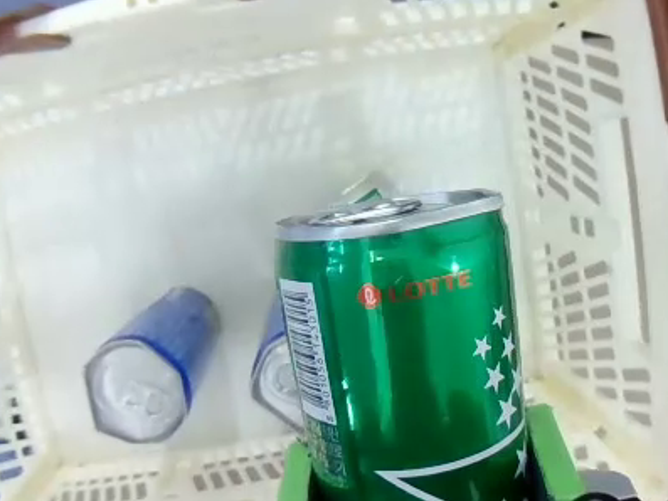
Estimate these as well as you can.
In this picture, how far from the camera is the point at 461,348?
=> roughly 11 centimetres
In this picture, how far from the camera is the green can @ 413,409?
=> roughly 10 centimetres
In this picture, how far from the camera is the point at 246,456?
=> roughly 39 centimetres
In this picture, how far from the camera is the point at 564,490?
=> roughly 10 centimetres
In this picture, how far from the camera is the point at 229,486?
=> roughly 35 centimetres
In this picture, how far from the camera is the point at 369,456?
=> roughly 11 centimetres
